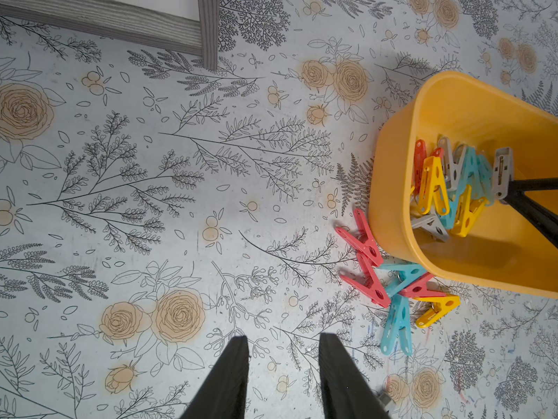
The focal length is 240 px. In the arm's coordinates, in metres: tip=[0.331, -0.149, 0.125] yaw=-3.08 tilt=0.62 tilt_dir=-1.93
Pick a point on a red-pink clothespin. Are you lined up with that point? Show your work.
Red-pink clothespin: pixel (370, 287)
Where the gripper would land if lowered vertically: (242, 285)
Error right in the image: about 0.121 m
Error up in the image: about -0.007 m
Image right, in the arm's axes = (cos(yaw), sin(yaw)) = (cos(-3.08), sin(-3.08)) = (-0.998, -0.062)
Image up, in the arm's axes = (-sin(yaw), cos(yaw)) = (0.062, -0.998)
Move = error right * image right + error up * image up = 0.121 * (-0.998, -0.062) + (-0.007) * (0.062, -0.998) = (-0.121, -0.001) m
Target = tip + move = (0.331, -0.149) + (-0.121, -0.001) = (0.210, -0.150) m
Length of the move = sqrt((-0.121)^2 + (-0.001)^2) = 0.121 m
Lined up (within 0.02 m)? 0.121 >= 0.02, so no
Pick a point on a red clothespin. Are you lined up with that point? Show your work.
Red clothespin: pixel (417, 288)
Where the gripper would land if lowered vertically: (242, 285)
Error right in the image: about 0.180 m
Error up in the image: about -0.013 m
Image right, in the arm's axes = (cos(yaw), sin(yaw)) = (cos(-3.08), sin(-3.08)) = (-0.998, -0.062)
Image up, in the arm's axes = (-sin(yaw), cos(yaw)) = (0.062, -0.998)
Move = error right * image right + error up * image up = 0.180 * (-0.998, -0.062) + (-0.013) * (0.062, -0.998) = (-0.180, 0.002) m
Target = tip + move = (0.331, -0.149) + (-0.180, 0.002) = (0.151, -0.147) m
Length of the move = sqrt((-0.180)^2 + 0.002^2) = 0.180 m
Lined up (within 0.02 m)? 0.180 >= 0.02, so no
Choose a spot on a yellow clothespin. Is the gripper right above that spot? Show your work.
Yellow clothespin: pixel (447, 303)
Where the gripper would land if lowered vertically: (242, 285)
Error right in the image: about 0.217 m
Error up in the image: about -0.029 m
Image right, in the arm's axes = (cos(yaw), sin(yaw)) = (cos(-3.08), sin(-3.08)) = (-0.998, -0.062)
Image up, in the arm's axes = (-sin(yaw), cos(yaw)) = (0.062, -0.998)
Move = error right * image right + error up * image up = 0.217 * (-0.998, -0.062) + (-0.029) * (0.062, -0.998) = (-0.218, 0.015) m
Target = tip + move = (0.331, -0.149) + (-0.218, 0.015) = (0.113, -0.134) m
Length of the move = sqrt((-0.218)^2 + 0.015^2) = 0.219 m
Lined up (within 0.02 m)? 0.219 >= 0.02, so no
